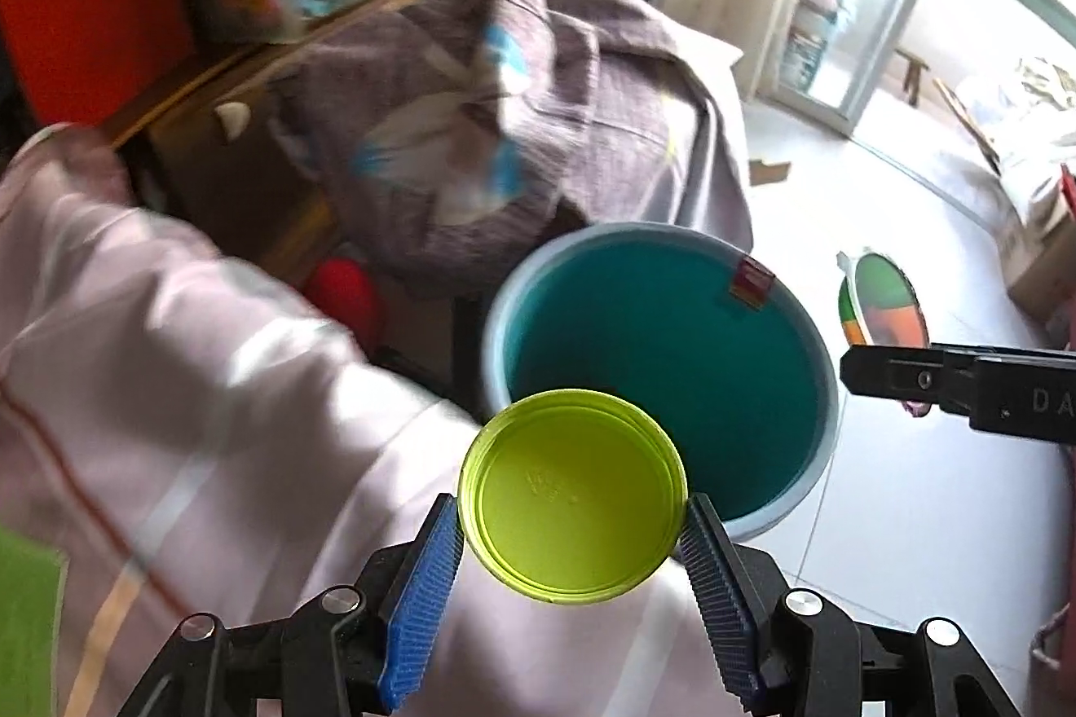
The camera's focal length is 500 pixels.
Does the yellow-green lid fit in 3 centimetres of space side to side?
no
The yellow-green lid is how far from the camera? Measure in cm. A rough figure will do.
About 12 centimetres from the camera.
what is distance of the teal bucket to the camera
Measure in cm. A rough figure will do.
Close to 43 centimetres.
